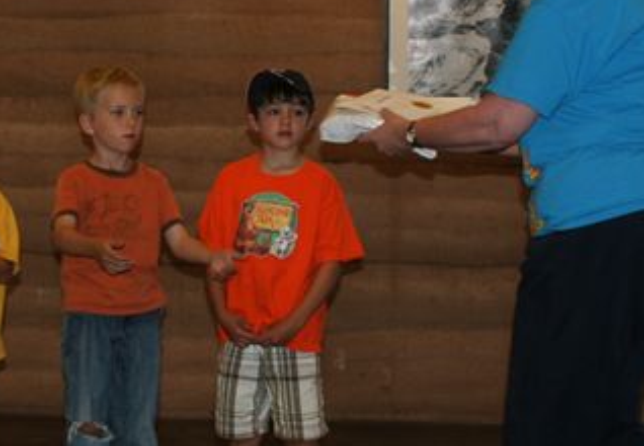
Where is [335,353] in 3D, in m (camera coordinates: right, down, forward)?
(0.06, 0.57, 6.85)

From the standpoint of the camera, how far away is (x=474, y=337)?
6867 mm

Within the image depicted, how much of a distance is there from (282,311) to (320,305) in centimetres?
11

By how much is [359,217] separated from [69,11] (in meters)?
1.55

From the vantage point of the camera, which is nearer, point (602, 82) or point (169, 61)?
point (602, 82)

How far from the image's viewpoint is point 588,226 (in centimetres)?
323

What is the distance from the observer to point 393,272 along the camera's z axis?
685cm

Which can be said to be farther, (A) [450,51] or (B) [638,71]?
(A) [450,51]

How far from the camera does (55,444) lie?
6.16 m

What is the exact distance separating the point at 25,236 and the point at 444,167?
1858 millimetres

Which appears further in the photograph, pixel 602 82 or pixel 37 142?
pixel 37 142

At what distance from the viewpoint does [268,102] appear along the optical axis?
4309 millimetres

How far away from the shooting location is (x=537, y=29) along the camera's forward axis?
3.21m

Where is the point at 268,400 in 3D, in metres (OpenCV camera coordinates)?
(-0.15, 0.49, 4.38)

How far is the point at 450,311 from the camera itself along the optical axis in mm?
6867

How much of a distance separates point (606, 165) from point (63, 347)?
1.80 m

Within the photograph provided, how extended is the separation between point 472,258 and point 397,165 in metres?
0.52

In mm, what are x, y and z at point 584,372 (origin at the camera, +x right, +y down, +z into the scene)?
(532, 303, 3241)

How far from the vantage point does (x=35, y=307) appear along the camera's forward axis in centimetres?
686

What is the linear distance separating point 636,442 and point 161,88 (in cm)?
386

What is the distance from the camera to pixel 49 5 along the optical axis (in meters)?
6.81
